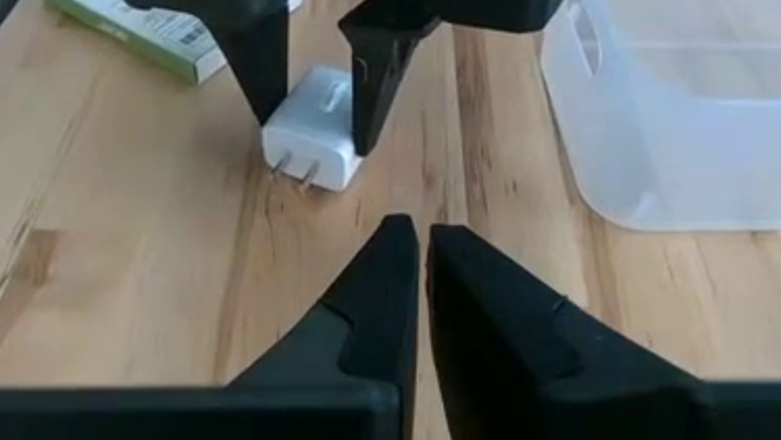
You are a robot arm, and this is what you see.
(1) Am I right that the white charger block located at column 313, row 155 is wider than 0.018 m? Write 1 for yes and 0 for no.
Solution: 1
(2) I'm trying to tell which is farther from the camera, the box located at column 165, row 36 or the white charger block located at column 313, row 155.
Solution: The box.
